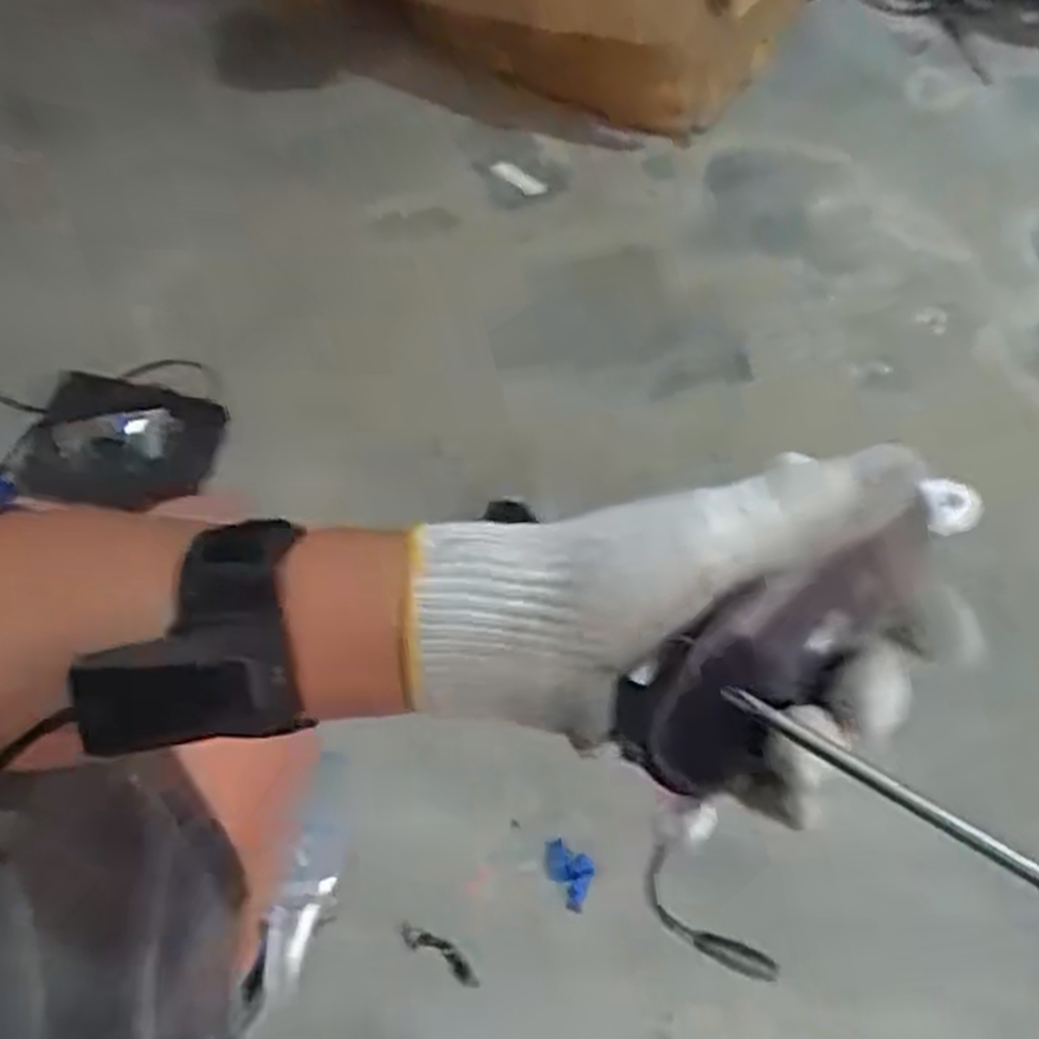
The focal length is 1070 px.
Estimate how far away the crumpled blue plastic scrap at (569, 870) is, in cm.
86.9
